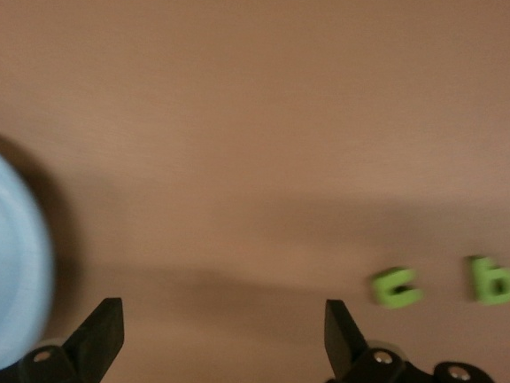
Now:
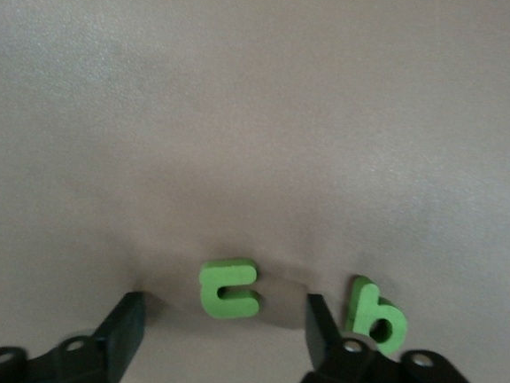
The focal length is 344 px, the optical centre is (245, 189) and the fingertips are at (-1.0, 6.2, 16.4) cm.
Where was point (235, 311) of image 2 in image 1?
[409, 299]
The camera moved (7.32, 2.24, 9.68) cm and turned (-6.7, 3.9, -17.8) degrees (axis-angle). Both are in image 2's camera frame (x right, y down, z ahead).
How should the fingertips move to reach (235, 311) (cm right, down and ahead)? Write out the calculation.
Match in image 1: (409, 299)
Lens distortion: small
Corrected for the turn = (409, 299) rotated by (6.7, -3.9, 17.8) degrees = (344, 293)
Shift in x = 344 - 235 = 109 px
Pixels from centre = 344 - 245 = 99 px
Depth = (focal length * move right - pixels from centre * move ahead) / shift = (344 * 7.32 - 99 * 9.68) / 109 = (2518.08 - 958.32) / 109 = 1559.76 / 109 = 14.3 cm
Right of the camera = (x - centre x) * depth / focal length = (235 - 245) * 14.3 / 344 = -0.4 cm
Down from the camera = (y - centre y) * depth / focal length = (311 - 189) * 14.3 / 344 = 5.1 cm
Offset = (right, down, depth) - fingertips = (-0.4, 5.1, 14.3) - (-1.0, 6.2, 16.4) = (0.6, -1.1, -2.1) cm
Is that point where the fingertips would close? maybe
